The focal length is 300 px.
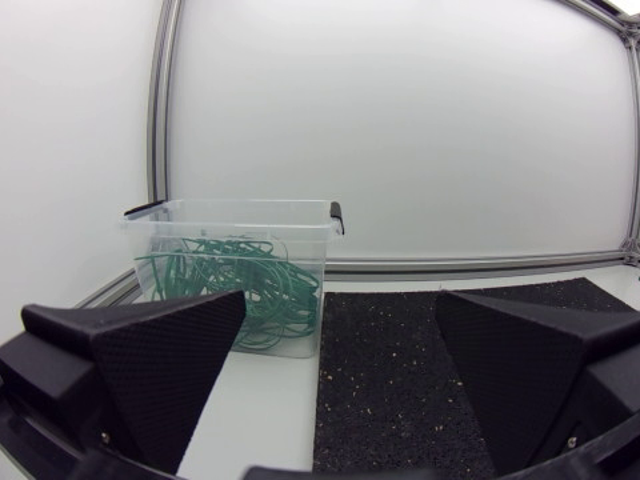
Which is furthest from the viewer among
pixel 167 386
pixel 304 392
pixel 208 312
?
pixel 304 392

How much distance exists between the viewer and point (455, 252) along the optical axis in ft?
2.071

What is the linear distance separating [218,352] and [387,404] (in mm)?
234

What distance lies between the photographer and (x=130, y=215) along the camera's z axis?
1.128 ft

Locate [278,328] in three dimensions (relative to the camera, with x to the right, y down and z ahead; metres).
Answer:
(-0.051, 0.106, 0.349)

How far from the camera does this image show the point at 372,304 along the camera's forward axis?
0.481 m

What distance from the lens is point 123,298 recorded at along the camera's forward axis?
1.468 ft

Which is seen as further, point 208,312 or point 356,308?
point 356,308

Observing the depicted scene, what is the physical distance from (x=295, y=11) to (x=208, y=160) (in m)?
0.372

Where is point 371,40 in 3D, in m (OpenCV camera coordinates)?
(0.100, -0.406, 0.515)

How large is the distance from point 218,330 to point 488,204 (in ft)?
2.156

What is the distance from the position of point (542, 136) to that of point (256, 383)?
758mm

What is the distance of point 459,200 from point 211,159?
54.0 cm

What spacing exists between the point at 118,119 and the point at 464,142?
0.703 metres

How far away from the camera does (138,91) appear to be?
19.12 inches

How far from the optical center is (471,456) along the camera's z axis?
7.29 inches

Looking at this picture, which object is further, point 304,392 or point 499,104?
point 499,104

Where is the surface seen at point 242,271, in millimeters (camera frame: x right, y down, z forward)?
(-85, 35, 323)

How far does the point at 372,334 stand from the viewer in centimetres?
39.7

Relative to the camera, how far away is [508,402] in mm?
62

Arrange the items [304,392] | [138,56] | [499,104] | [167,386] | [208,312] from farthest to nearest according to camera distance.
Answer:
[499,104], [138,56], [304,392], [208,312], [167,386]

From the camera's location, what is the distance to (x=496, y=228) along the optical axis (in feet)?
2.009

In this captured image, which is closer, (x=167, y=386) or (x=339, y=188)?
(x=167, y=386)
